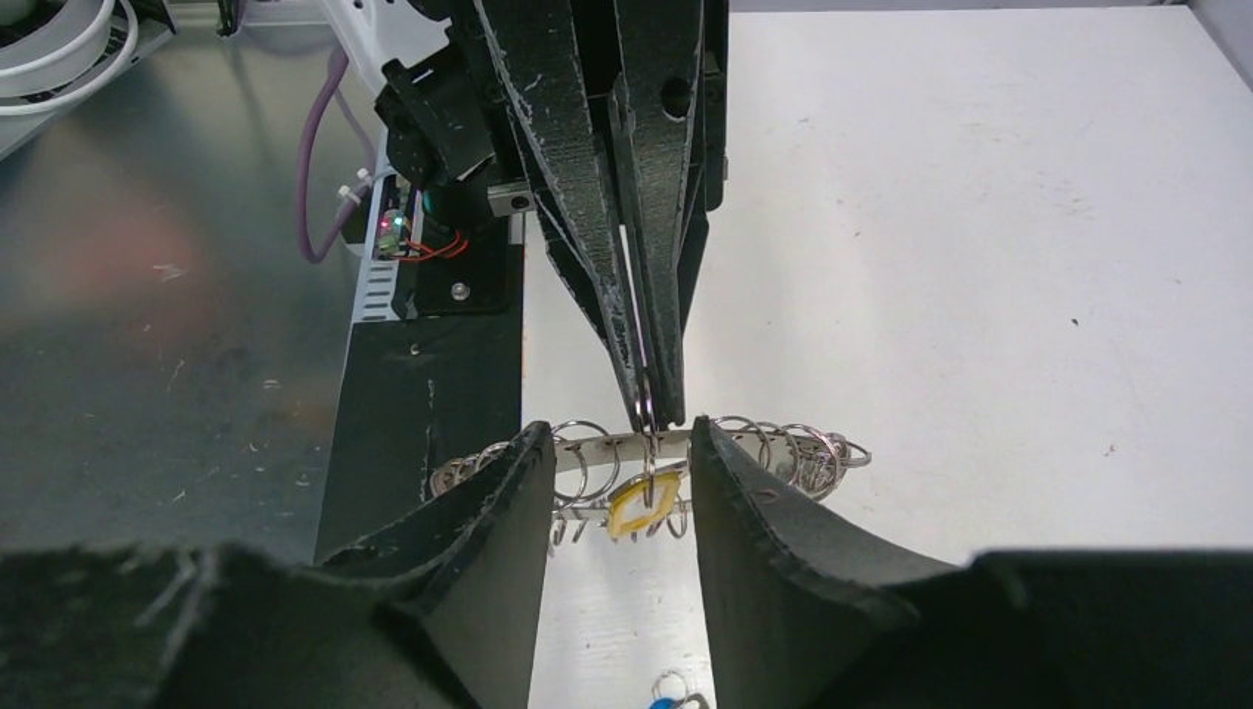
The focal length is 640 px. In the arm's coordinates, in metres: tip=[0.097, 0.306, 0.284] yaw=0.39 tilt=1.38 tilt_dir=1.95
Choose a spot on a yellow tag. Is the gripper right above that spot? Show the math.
Yellow tag: pixel (664, 488)
Going straight down, the gripper lands at: (621, 484)
Gap right in the image: about 0.012 m
Gap up in the image: about -0.002 m
Image right, in the arm's axes = (cos(yaw), sin(yaw)) = (cos(0.39), sin(0.39)) = (0.925, 0.380)
Image up, in the arm's axes = (-sin(yaw), cos(yaw)) = (-0.380, 0.925)
Move = gap right * image right + gap up * image up = 0.012 * (0.925, 0.380) + (-0.002) * (-0.380, 0.925) = (0.012, 0.003) m
Goal = tip + move = (0.097, 0.306) + (0.012, 0.003) = (0.109, 0.309) m
Distance to move = sqrt(0.012^2 + 0.003^2) = 0.012 m
Lined up (within 0.02 m)? 0.012 < 0.02, so yes
